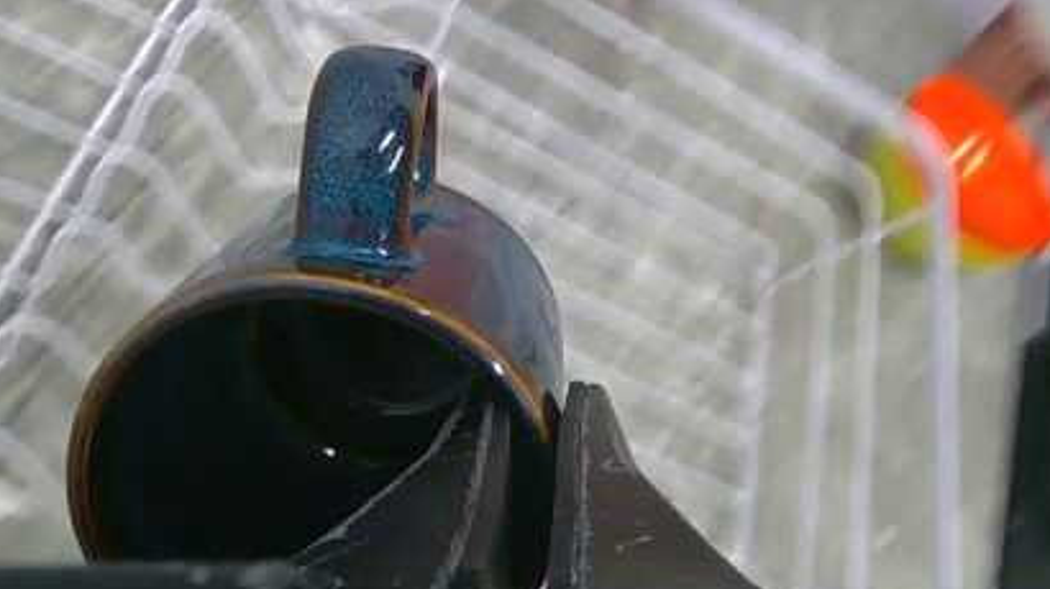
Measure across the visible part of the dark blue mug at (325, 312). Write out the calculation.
Actual size ≈ 5.4 cm
Opposite edges: (169, 296), (558, 336)
Apparent size = √((558 − 169)² + (336 − 296)²) = 391 px
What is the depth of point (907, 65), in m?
0.69
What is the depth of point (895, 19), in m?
0.70
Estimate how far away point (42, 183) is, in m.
0.36
